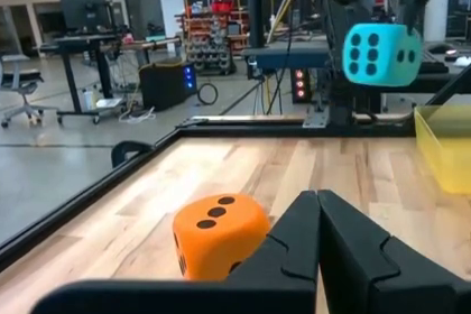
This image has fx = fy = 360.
Before I do anything, I need to know how wide the teal die at <382, 59> is. Answer in cm. Digits only.
11
Please determine how far apart the teal die at <382, 59> and the orange-red die at <220, 225> are. Answer in cm. Digits only.
30
